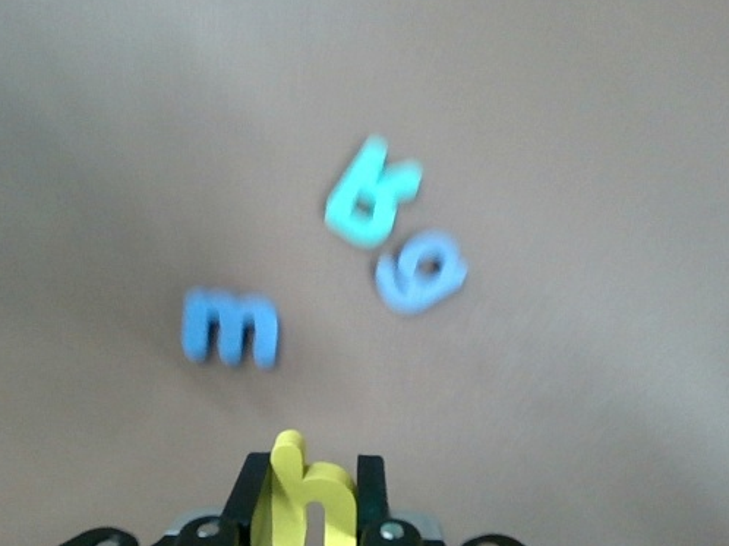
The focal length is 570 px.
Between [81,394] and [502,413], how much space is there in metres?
0.173

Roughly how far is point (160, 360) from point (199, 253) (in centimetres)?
4.6

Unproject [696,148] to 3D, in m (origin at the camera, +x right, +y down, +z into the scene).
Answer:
(0.135, -0.051, 0.235)

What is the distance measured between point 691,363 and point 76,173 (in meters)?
0.263

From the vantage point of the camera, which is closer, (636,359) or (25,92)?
(25,92)

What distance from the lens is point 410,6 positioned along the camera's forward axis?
224 mm

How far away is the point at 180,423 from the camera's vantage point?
228mm

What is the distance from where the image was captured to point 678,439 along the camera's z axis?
241mm

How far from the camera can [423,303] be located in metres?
0.226

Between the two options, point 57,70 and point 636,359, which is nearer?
point 57,70

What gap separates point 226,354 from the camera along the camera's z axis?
0.725 ft

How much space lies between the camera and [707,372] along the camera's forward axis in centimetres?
24.0

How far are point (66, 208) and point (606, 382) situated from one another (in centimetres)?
23.1

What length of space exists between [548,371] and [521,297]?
1.30 inches

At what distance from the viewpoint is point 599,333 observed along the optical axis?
0.237 meters

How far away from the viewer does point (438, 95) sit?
227 mm

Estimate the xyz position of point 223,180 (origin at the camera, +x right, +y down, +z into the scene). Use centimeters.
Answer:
(-5.6, -3.6, 22.4)

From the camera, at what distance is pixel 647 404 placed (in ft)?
0.786

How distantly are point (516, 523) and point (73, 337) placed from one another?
0.199 m

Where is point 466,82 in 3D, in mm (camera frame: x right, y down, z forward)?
(40, -75, 227)
